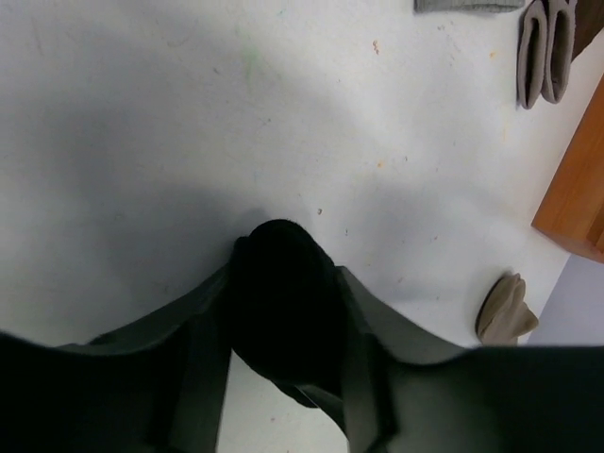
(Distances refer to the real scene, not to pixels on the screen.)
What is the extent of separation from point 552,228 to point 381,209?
28.1cm

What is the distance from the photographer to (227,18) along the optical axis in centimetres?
11.4

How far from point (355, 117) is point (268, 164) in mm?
49

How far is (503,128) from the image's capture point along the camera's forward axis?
266mm

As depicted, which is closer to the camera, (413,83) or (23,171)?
(23,171)

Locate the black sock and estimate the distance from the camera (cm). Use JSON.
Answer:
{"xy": [281, 321], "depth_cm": 12.7}

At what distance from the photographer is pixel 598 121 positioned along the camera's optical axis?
367 millimetres

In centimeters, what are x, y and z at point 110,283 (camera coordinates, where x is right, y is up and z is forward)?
(-6.3, -1.8, 12.1)

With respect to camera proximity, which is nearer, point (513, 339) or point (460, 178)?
point (460, 178)

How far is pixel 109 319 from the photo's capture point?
0.125m

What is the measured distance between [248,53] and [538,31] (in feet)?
0.689

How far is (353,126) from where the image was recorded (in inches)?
6.58

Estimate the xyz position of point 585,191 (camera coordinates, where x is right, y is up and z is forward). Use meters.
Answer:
(0.285, 0.038, 0.366)

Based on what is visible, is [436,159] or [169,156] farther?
[436,159]

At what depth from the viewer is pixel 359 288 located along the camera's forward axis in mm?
115

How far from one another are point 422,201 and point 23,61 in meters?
0.203

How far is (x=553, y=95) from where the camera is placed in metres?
0.253

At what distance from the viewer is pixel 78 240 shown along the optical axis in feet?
0.360
